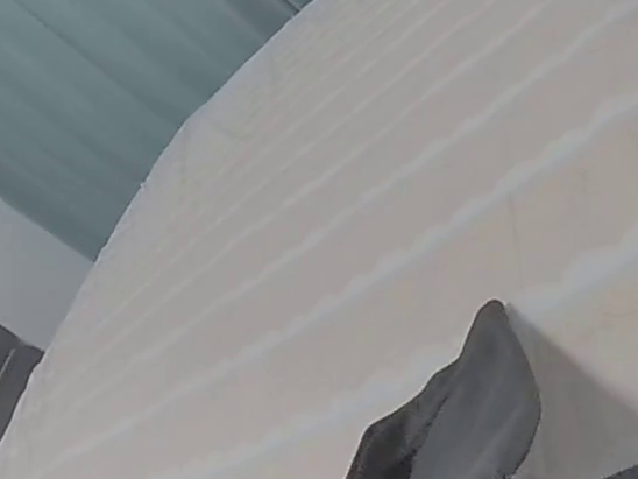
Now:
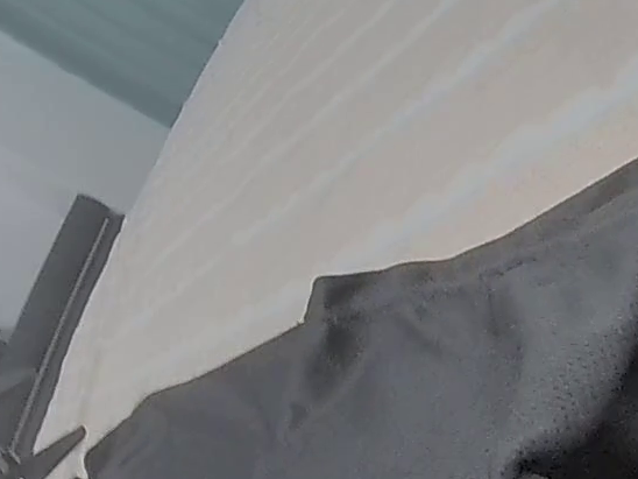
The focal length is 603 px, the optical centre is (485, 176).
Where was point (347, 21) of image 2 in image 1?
[277, 234]
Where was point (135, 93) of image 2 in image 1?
[56, 220]
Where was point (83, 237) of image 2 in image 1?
out of view
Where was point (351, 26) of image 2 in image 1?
[281, 243]
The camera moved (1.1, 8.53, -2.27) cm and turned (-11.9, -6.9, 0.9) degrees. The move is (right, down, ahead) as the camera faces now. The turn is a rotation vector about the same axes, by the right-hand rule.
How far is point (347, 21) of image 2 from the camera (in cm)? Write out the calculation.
In image 1: (277, 234)
Lens distortion: too large to triangulate
Estimated depth ≈ 51.8 cm
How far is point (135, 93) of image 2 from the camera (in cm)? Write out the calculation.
In image 1: (56, 220)
Lens distortion: too large to triangulate
Estimated depth ≈ 239.7 cm
